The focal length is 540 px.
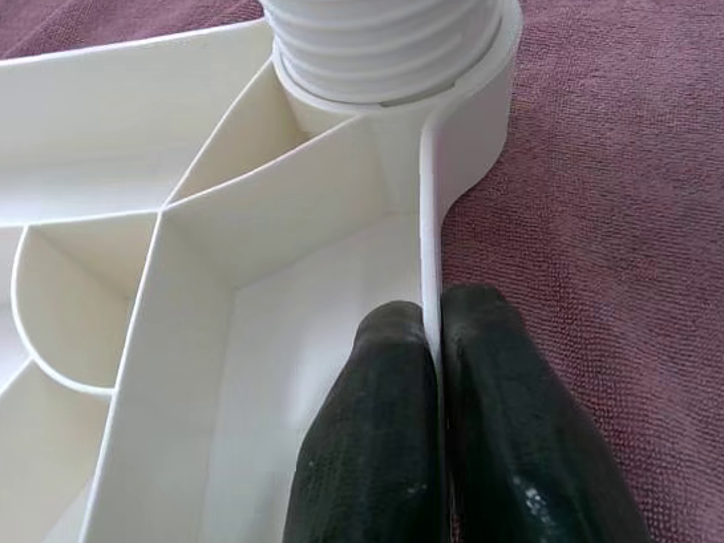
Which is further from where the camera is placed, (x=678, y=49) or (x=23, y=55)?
(x=23, y=55)

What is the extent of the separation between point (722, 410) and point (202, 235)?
0.129m

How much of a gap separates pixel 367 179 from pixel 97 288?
8.3cm

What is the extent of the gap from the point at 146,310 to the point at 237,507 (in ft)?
0.165

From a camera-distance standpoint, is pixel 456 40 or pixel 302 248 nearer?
pixel 456 40

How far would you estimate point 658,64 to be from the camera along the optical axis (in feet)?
0.550

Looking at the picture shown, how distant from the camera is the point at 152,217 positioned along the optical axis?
0.137m

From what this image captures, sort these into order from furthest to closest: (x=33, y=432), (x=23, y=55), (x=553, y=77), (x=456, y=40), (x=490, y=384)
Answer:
(x=23, y=55), (x=553, y=77), (x=33, y=432), (x=456, y=40), (x=490, y=384)

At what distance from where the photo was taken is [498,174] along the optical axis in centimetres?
15.9

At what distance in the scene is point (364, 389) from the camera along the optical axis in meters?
0.065

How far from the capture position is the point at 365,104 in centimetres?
12.6

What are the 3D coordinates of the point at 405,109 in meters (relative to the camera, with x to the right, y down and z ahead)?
(0.010, -0.037, 0.122)

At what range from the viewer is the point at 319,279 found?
5.93 inches

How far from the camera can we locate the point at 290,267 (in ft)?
0.509

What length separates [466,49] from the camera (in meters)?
0.115

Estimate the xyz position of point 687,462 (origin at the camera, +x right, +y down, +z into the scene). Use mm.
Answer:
(68, 40, 107)

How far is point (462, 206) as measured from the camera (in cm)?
15.5

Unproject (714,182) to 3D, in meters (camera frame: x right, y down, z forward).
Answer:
(0.096, -0.024, 0.141)

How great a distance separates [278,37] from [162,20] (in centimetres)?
17.6

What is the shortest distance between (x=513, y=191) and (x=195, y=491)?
0.116 m

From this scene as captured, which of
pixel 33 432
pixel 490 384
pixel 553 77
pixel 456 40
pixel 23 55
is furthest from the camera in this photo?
pixel 23 55

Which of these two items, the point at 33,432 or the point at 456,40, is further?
the point at 33,432

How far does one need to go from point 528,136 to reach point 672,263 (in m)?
0.059
